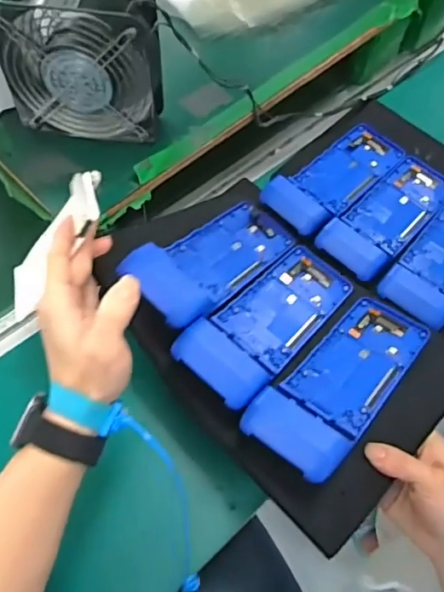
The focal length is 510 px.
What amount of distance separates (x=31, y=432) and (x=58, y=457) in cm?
2.8

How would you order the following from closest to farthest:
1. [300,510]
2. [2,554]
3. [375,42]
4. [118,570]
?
[2,554] → [300,510] → [118,570] → [375,42]

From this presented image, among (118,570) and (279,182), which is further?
(279,182)

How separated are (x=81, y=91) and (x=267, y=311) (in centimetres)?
29.4

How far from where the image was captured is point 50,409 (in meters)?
0.382

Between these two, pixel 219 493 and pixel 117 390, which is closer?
pixel 117 390

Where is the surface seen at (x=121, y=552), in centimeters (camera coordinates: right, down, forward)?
(-9.6, 24.6, 49.1)

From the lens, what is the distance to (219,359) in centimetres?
42.3

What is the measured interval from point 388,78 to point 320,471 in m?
0.660

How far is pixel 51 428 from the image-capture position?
379mm

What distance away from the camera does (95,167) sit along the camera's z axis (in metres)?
0.559

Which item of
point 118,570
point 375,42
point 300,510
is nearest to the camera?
point 300,510

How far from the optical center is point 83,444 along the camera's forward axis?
15.29 inches

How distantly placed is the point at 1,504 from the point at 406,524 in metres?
0.336

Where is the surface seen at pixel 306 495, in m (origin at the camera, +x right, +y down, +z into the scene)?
(0.069, 0.161, 0.410)

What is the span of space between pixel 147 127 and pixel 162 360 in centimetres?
26.1

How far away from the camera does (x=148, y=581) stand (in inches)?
18.89

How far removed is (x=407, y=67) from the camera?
79.1cm

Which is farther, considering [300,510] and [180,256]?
[180,256]

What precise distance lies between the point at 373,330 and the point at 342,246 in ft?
0.379

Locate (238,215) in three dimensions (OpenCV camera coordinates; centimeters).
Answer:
(2.0, -9.5, 59.1)

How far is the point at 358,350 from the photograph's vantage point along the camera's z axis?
19.77 inches

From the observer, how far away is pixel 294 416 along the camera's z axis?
1.320 ft
